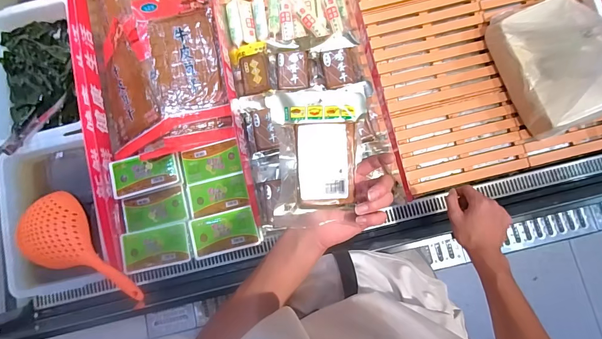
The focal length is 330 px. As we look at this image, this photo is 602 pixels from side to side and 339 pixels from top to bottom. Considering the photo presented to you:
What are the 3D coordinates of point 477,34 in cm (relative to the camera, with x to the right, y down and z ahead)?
(48.0, -36.5, 85.2)

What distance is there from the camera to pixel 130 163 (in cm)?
76.9

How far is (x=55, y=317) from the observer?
2.624 feet

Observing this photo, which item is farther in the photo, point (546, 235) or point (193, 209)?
point (546, 235)

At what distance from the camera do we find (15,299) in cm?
77.0

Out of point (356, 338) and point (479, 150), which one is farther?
point (479, 150)

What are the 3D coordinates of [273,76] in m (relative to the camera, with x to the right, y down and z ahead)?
(-0.068, -0.236, 0.822)

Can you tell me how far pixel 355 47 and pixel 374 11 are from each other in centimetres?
15.1

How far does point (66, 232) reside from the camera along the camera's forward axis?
0.731m

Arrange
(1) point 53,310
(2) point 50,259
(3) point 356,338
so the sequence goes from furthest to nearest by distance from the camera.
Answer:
(1) point 53,310 > (2) point 50,259 > (3) point 356,338

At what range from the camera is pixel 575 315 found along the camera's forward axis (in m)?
1.361

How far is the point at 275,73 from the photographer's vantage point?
82.2cm

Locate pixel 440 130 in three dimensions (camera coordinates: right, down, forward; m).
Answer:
(0.375, -0.105, 0.856)

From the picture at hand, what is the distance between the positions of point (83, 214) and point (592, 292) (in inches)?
70.30

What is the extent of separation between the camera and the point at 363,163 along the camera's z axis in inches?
16.63

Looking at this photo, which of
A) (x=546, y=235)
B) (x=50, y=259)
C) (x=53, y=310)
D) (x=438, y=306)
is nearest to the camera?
(x=438, y=306)

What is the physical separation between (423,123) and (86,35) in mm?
871

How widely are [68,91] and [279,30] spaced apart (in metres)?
0.554

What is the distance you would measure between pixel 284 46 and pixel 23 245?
2.399 feet

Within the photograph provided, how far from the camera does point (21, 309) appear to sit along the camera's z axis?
2.562 feet

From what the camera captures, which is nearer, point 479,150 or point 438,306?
point 438,306

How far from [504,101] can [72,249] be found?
108.6 centimetres

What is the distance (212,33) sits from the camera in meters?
0.780
